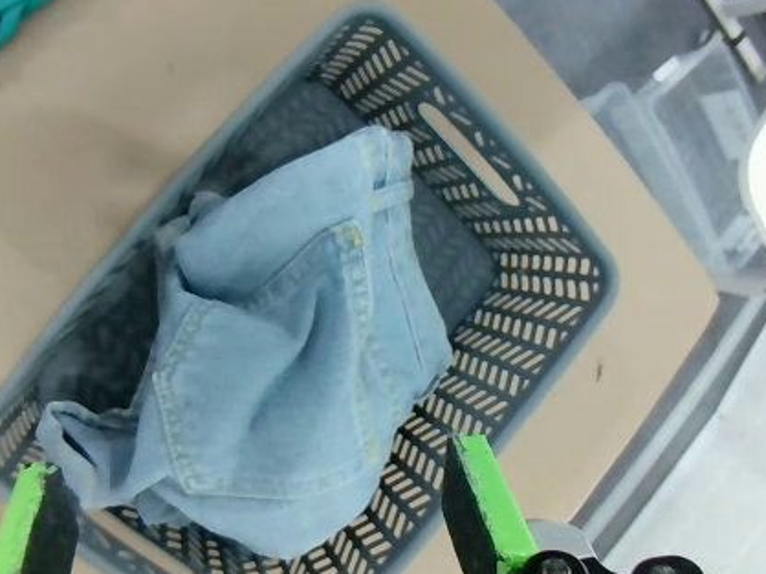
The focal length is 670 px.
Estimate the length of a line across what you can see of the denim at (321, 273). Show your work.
True span ~ 26.1 cm
Opposite edges: (164, 522), (407, 139)
Span in pixels = sqrt((407 - 164)**2 + (522 - 139)**2) = 454 px
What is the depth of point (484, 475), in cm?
11.8
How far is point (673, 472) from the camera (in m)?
1.615
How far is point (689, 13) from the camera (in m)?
1.548
